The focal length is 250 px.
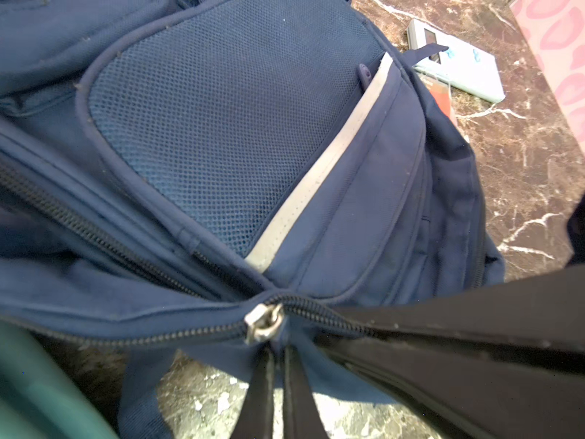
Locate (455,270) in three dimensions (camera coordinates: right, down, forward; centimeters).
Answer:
(12.3, 3.6, 19.4)

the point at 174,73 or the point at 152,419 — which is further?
the point at 152,419

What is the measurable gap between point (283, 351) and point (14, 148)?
0.110 metres

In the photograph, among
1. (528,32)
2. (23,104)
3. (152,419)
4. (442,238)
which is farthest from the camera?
(528,32)

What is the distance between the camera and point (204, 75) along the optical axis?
111 millimetres

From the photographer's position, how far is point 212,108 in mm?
109

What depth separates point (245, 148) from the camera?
0.112 metres

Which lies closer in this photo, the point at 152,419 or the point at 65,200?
the point at 65,200

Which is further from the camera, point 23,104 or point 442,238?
point 442,238

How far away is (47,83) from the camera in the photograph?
0.092m

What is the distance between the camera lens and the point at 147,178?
8.6cm

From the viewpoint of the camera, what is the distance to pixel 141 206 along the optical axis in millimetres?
86

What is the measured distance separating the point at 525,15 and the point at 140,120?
2.709 ft

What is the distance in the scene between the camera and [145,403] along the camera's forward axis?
0.462 ft

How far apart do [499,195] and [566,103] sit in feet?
1.194

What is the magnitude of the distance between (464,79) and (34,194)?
476 millimetres

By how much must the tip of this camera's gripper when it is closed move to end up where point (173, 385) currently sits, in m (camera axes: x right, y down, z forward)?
(-0.071, 0.050, 0.059)

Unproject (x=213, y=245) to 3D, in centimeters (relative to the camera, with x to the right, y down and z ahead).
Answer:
(-3.0, 0.9, 9.0)

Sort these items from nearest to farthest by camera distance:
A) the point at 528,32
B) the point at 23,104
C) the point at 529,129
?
the point at 23,104, the point at 529,129, the point at 528,32

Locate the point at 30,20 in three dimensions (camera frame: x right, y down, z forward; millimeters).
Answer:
(-105, -75, 91)

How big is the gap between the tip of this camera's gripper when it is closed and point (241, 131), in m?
0.093

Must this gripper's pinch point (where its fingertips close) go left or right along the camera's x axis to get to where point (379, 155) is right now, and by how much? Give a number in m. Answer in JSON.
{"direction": "right", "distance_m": 0.063}

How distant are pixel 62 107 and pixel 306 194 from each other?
0.108m

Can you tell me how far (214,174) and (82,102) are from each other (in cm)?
5.0

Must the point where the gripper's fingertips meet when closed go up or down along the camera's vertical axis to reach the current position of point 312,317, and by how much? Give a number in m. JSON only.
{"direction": "up", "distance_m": 0.019}

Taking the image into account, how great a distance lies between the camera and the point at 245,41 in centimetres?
13.1

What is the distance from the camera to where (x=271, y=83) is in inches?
5.31
